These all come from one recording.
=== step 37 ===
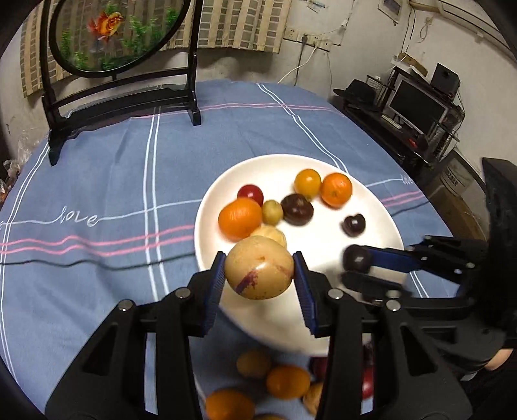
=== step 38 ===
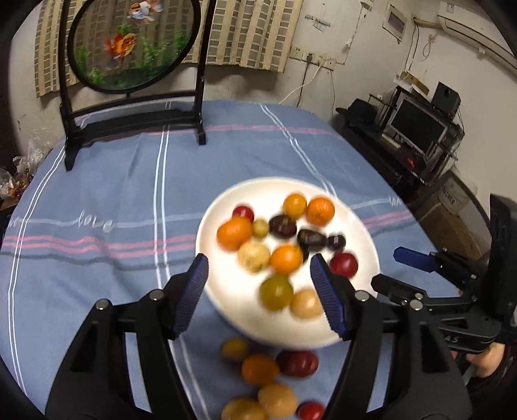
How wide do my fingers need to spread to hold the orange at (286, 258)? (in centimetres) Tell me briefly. Approximately 3.8 cm.
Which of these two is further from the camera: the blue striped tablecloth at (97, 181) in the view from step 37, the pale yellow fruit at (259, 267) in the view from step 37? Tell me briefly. The blue striped tablecloth sits farther back.
